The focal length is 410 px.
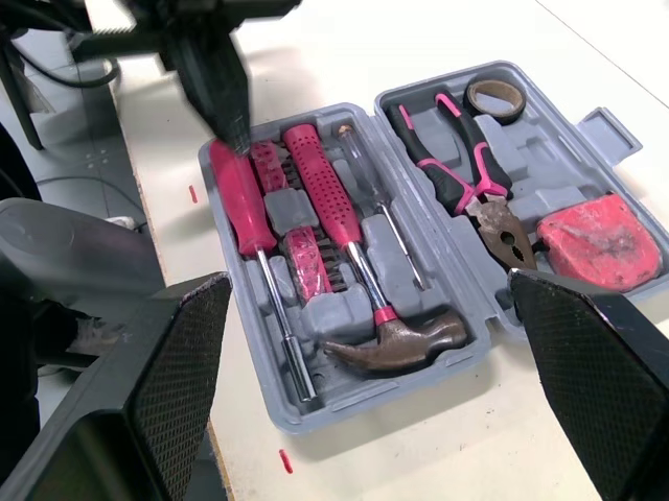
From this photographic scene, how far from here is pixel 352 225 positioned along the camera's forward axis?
24.9 cm

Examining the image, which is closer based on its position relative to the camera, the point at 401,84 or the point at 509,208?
the point at 509,208

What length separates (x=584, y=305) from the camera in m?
0.072

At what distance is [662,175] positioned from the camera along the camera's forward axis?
274 mm

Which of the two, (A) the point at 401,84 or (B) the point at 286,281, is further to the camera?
(A) the point at 401,84

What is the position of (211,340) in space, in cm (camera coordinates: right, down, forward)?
(-2.6, 1.9, 8.9)

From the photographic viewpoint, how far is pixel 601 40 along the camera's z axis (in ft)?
1.147

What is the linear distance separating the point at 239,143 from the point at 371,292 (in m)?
0.106

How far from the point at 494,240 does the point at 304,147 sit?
0.136 m

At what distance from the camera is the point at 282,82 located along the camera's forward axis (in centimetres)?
33.7

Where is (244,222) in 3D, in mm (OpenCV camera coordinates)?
(-54, -18, 254)

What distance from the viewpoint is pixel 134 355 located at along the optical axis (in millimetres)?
64

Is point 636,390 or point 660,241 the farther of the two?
point 660,241

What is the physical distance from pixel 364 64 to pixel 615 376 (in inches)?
13.04

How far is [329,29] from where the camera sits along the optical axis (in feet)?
1.203

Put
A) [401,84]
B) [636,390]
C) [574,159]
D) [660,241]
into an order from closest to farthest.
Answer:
1. [636,390]
2. [660,241]
3. [574,159]
4. [401,84]

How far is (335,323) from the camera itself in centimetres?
22.1

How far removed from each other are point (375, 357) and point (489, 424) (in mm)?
67

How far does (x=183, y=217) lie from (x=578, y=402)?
0.845 ft

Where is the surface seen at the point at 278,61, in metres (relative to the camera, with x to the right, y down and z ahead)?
(-0.046, -0.164, 0.350)

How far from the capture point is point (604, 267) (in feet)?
0.734

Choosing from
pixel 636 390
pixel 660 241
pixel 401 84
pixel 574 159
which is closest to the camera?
pixel 636 390

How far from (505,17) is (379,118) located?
0.187 metres
